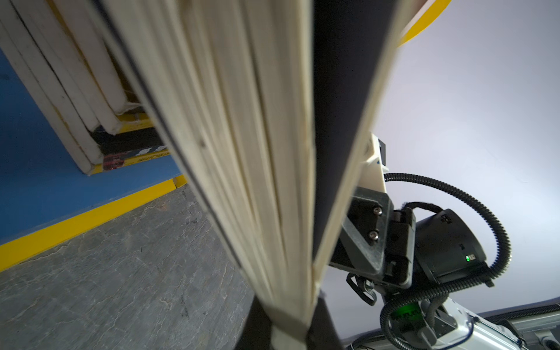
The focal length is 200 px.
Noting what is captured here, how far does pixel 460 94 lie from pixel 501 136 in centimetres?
15.1

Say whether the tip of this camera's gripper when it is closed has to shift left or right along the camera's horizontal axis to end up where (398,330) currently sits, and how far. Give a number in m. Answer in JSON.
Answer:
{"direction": "right", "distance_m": 0.140}

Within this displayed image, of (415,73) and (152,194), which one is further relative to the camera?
(415,73)

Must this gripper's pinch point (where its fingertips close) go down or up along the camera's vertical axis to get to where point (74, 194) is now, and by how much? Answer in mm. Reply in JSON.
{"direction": "up", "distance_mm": 36}

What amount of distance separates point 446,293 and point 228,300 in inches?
13.79

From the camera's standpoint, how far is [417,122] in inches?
22.39

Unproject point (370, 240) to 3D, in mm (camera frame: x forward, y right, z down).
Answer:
(155, 69, 50)

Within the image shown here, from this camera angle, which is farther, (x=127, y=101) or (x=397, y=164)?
(x=397, y=164)

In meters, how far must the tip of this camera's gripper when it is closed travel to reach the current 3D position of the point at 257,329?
0.03

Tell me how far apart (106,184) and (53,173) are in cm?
2.9

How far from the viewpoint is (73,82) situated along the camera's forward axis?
0.410 feet

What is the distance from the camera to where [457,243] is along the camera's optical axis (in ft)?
0.69

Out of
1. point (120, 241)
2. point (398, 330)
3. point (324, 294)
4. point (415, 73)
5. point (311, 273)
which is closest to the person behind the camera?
point (311, 273)

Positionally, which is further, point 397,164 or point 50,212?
point 397,164

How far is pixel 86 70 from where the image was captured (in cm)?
12.0

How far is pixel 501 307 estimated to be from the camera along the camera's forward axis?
1.953 feet

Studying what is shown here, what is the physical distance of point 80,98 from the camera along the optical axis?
127 millimetres

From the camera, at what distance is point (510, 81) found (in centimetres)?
50.4

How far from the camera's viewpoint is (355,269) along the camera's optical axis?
156mm

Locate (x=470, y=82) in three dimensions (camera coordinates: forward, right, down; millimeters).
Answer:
(523, 499, -223)

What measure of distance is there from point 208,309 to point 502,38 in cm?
87.8

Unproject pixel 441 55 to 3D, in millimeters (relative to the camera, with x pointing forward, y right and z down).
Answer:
(527, 423, -293)

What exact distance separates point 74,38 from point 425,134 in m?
0.70

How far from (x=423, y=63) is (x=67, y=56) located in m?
0.70

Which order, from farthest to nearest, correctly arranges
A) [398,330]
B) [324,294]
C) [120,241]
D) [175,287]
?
[324,294] > [175,287] > [120,241] > [398,330]

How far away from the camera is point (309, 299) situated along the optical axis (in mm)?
63

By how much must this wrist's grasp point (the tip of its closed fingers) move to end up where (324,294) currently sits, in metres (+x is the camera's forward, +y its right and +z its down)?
(0.628, 0.150, 0.367)
